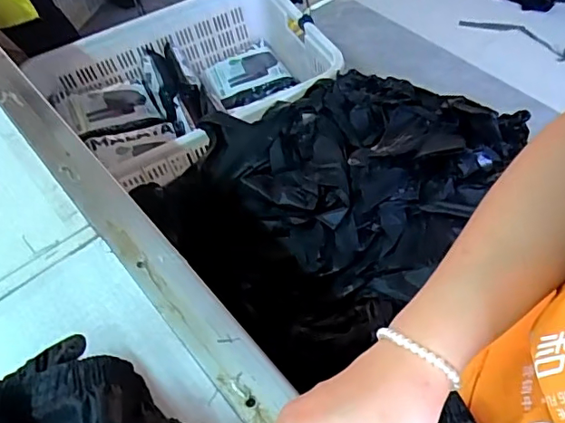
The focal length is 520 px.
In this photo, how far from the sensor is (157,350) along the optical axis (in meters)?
0.488

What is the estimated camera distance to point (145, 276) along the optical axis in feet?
1.756

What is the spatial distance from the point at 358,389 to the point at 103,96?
147.8cm

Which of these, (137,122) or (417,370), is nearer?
(417,370)

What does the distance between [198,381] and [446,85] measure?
1.595m

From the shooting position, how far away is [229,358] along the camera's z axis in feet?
1.549

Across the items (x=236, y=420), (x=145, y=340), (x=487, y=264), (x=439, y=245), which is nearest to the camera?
(x=487, y=264)

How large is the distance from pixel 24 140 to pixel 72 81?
99.4cm

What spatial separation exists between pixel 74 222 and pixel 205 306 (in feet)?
0.630

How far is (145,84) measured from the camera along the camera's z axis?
1573 mm

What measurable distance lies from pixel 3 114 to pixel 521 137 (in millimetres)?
902

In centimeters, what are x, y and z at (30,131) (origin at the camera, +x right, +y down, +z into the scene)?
(-31.8, -10.1, 68.7)

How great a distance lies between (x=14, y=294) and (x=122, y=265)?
4.41 inches

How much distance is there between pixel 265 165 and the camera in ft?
3.816

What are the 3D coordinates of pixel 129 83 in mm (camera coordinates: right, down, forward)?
(-464, -390, 1631)

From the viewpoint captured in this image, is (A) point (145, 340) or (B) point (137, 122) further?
(B) point (137, 122)

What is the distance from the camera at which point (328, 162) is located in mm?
1097

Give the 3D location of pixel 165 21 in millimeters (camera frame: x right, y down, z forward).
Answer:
(-344, -564, 1577)

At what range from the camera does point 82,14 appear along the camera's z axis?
2.274 m

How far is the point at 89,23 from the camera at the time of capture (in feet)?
7.735

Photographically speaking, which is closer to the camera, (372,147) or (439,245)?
(439,245)

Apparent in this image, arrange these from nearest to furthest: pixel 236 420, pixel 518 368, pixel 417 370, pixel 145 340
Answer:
pixel 417 370 < pixel 518 368 < pixel 236 420 < pixel 145 340

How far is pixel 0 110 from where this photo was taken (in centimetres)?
72.8
